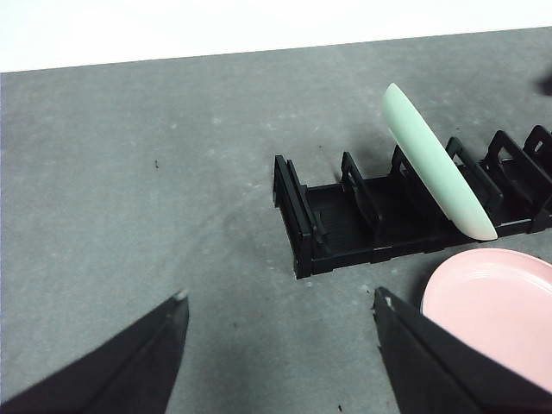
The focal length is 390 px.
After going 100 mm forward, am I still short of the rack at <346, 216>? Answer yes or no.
yes
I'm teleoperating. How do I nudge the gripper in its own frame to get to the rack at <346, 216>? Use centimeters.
7.8 cm right, 10.8 cm down, 34.4 cm forward
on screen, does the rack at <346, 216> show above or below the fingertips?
above
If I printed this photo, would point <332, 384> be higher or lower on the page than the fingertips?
lower
